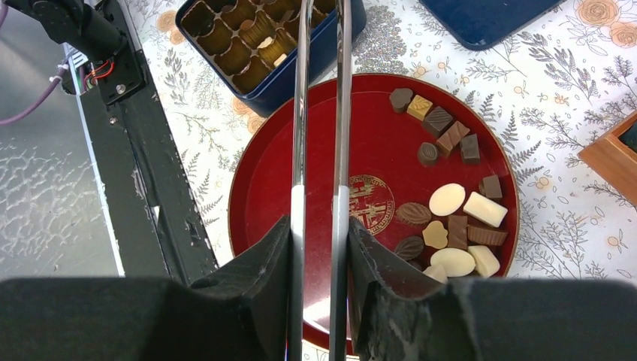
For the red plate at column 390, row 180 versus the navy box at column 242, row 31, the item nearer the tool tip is the red plate.
